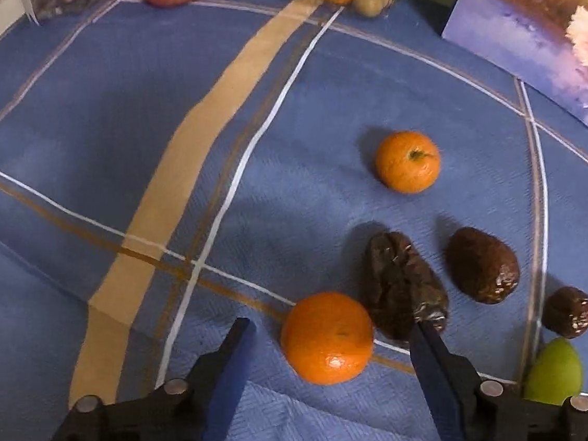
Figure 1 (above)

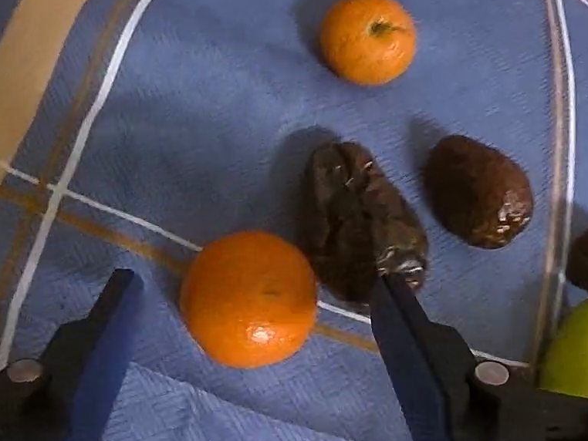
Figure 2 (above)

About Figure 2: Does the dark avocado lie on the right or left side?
right
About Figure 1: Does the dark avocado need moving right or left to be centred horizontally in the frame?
left
